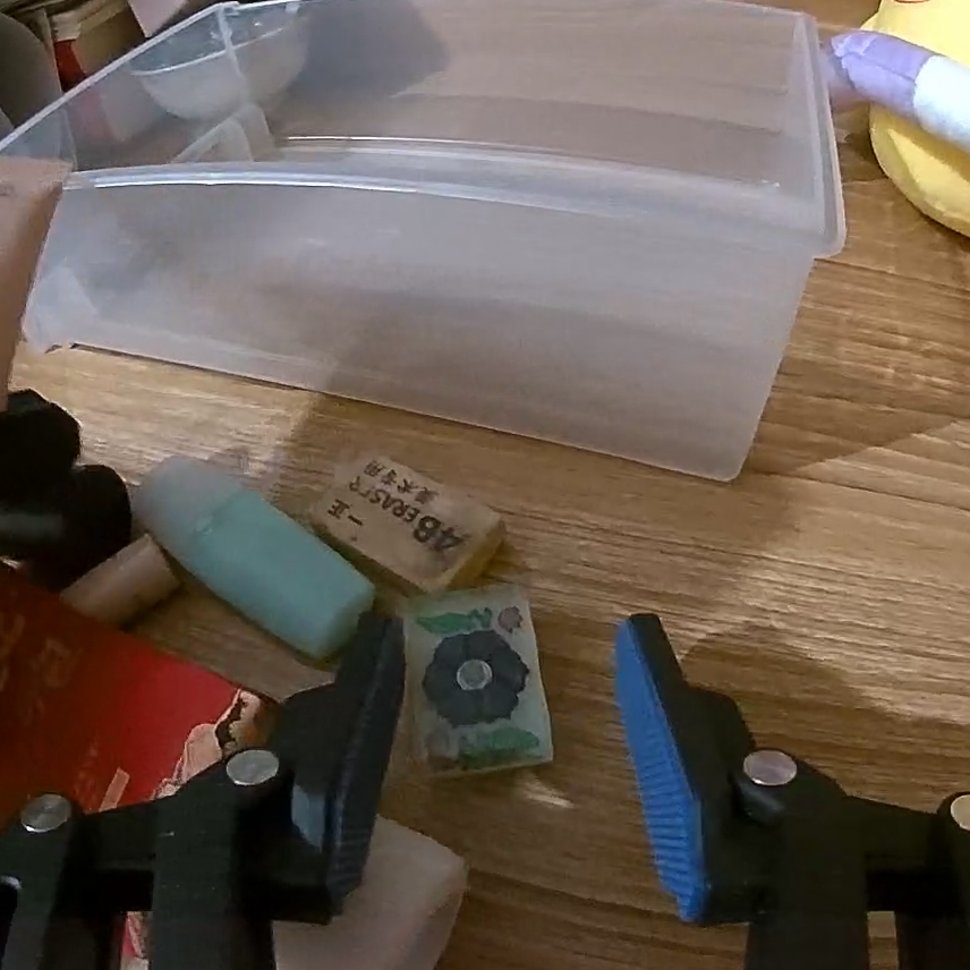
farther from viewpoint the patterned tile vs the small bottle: The small bottle.
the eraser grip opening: 1.0 inches.
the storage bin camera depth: 5.3 inches.
